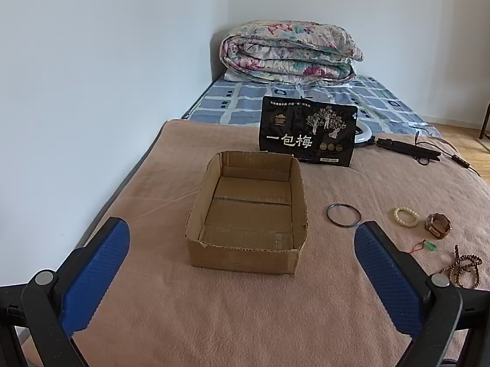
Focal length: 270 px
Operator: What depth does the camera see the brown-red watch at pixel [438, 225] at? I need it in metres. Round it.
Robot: ~0.43 m
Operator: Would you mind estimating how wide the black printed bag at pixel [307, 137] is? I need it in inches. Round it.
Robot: ~6 in
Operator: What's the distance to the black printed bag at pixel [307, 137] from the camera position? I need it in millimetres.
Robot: ~643 mm
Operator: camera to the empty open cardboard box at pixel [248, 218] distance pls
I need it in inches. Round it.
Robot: ~19 in
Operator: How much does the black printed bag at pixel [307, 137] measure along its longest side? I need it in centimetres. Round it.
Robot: ~24 cm
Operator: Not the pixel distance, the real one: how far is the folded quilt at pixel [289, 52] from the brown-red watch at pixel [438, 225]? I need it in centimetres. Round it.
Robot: ~110 cm
